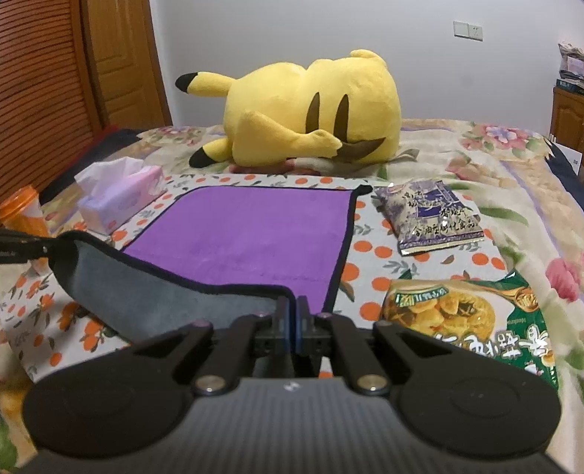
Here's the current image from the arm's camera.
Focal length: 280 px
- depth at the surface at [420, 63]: 44.6 inches
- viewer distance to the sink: not in view
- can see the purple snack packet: YES
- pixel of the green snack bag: [466, 329]
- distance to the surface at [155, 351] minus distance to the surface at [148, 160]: -25.3 inches
